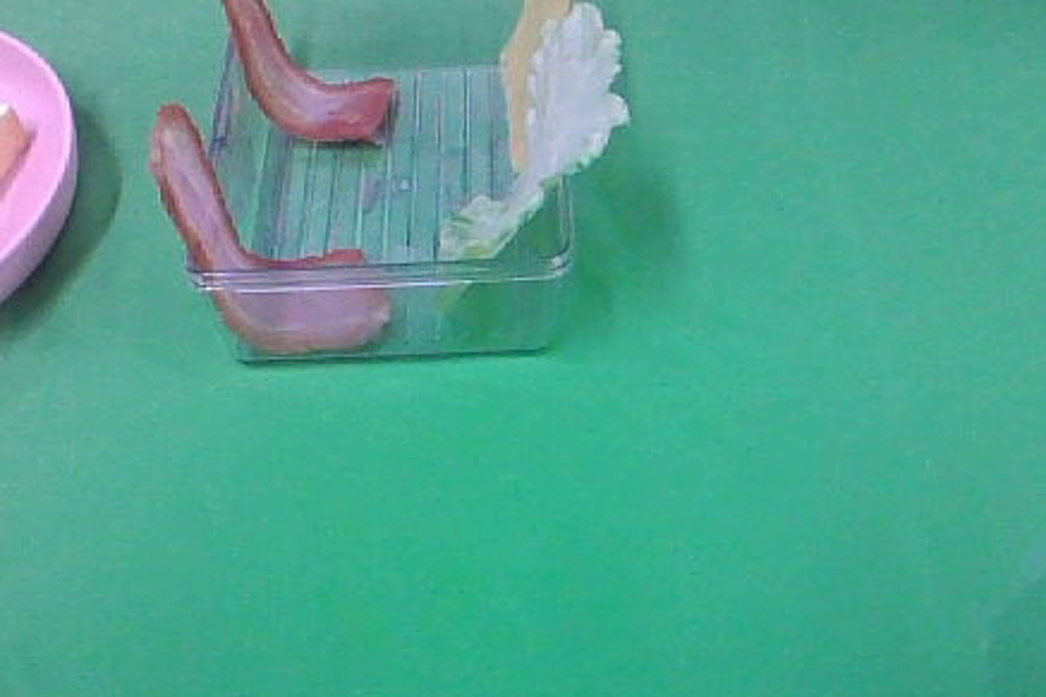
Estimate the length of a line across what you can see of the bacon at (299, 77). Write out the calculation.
Real size ~ 6.9 cm
Opposite edges: (233, 29), (376, 132)
Size in pixels = sqrt((376 - 233)**2 + (132 - 29)**2) = 176 px
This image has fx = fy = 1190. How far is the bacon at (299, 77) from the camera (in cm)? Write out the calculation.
Distance from the camera = focal length * real size / size in pixels = 1190 * 6.9 / 176 = 46.7 cm
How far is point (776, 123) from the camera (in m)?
0.493
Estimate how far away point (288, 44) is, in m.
0.551
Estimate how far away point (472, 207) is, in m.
0.475
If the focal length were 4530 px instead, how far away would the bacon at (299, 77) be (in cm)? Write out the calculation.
Distance from the camera = focal length * real size / size in pixels = 4530 * 6.9 / 176 = 177.6 cm
